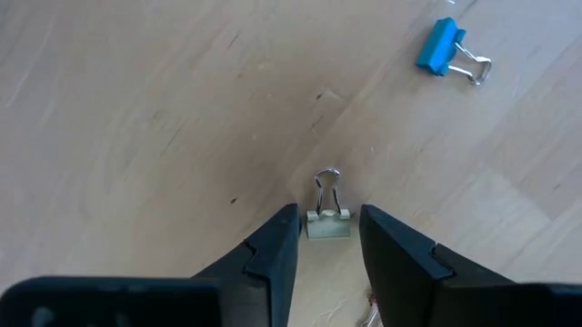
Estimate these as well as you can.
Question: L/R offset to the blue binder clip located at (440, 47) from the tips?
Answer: For the blue binder clip located at (440, 47): 3.1 cm to the right.

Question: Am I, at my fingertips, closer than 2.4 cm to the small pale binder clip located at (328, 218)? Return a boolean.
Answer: True

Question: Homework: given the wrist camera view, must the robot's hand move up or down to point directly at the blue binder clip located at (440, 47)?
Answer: Up, in the camera frame.

